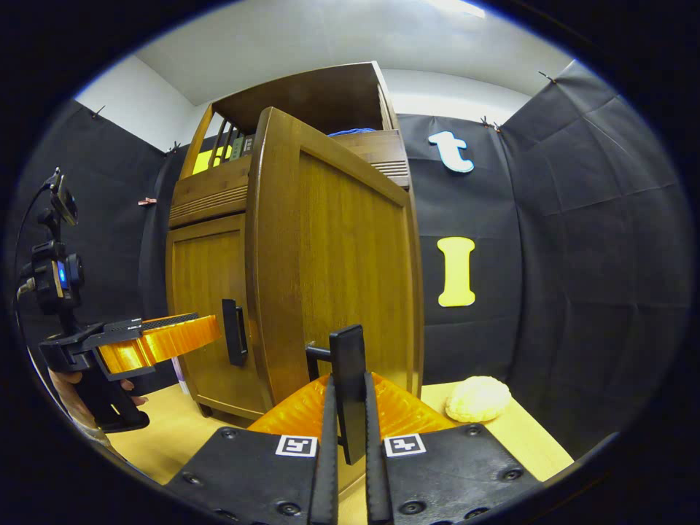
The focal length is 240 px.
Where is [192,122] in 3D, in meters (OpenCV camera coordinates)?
(-1.207, -1.239, 1.166)

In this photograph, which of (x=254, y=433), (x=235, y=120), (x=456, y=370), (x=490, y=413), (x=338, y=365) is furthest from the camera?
(x=456, y=370)

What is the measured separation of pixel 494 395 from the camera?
1.316 ft

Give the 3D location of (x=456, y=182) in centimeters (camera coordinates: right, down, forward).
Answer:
(47.2, -40.6, 91.0)

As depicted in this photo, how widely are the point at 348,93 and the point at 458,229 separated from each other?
735mm

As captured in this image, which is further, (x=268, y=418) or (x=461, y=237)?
(x=461, y=237)

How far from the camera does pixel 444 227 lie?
0.895m

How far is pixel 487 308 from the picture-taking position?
2.778 feet

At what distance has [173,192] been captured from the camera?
3.111 ft

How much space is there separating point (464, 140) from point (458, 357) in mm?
1177

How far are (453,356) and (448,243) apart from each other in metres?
0.542

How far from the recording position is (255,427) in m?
0.070

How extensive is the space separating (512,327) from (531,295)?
183 mm

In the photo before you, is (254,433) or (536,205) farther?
(536,205)

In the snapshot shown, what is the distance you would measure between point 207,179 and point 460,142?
1.106 metres

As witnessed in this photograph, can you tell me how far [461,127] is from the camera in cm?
94.9

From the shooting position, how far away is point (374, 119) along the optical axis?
0.764 metres

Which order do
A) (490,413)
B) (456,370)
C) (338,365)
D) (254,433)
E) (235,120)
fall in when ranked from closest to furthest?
1. (254,433)
2. (338,365)
3. (490,413)
4. (235,120)
5. (456,370)

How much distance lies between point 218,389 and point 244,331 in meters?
0.215

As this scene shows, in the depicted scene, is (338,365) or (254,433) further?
(338,365)

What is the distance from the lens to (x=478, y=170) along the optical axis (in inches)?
35.67

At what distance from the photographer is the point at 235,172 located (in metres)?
0.437

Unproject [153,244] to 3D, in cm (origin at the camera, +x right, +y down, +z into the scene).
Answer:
(-103.2, -11.6, 90.4)
